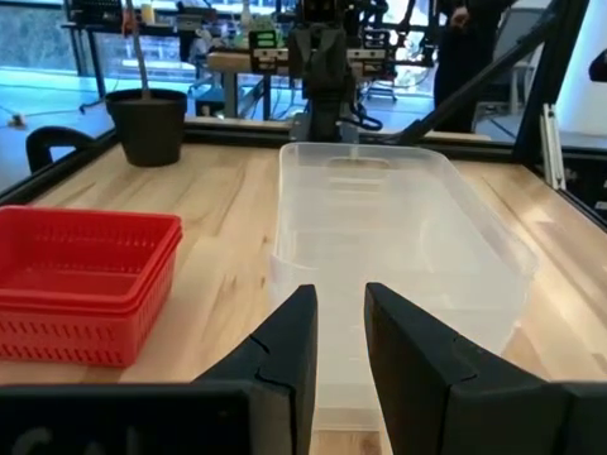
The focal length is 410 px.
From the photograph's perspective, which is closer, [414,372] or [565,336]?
[414,372]

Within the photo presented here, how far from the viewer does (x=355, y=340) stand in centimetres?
21.6

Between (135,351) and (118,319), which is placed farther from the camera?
(135,351)

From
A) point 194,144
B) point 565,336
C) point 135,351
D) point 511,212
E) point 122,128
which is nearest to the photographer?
point 135,351

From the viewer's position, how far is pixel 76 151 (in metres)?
0.634

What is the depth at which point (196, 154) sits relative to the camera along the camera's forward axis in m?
0.695

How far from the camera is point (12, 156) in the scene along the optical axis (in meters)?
2.996

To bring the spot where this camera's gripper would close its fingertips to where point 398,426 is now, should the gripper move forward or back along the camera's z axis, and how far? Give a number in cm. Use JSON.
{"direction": "back", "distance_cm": 3.0}

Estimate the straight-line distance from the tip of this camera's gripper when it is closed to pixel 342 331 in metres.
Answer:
0.110

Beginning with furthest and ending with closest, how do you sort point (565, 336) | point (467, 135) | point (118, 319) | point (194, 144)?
point (467, 135)
point (194, 144)
point (565, 336)
point (118, 319)

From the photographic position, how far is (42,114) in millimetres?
3858

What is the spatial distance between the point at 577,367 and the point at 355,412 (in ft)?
0.618

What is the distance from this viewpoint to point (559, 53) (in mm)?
660

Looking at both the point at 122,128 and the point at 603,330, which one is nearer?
the point at 603,330

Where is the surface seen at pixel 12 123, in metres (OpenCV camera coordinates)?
(-2.605, -0.933, 3.631)

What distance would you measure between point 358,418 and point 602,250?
15.65 inches

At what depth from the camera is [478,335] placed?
213mm

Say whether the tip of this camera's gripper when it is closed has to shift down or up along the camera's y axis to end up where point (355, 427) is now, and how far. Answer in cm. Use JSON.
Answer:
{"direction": "down", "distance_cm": 10.5}

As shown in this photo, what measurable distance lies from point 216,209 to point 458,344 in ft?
1.538

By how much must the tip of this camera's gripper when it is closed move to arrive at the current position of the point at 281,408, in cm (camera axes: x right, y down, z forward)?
(-1.2, 0.1, -6.1)

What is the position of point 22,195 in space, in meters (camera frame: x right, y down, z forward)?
(-0.346, -0.040, 0.499)

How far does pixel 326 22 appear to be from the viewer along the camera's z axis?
1.749 ft

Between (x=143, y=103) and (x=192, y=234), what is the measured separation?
293 millimetres

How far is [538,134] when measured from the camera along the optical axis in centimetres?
70.9

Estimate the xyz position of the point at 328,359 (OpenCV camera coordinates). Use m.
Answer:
(0.014, 0.072, 0.223)

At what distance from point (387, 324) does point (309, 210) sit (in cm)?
29.8

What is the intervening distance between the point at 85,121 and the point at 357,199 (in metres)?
4.064
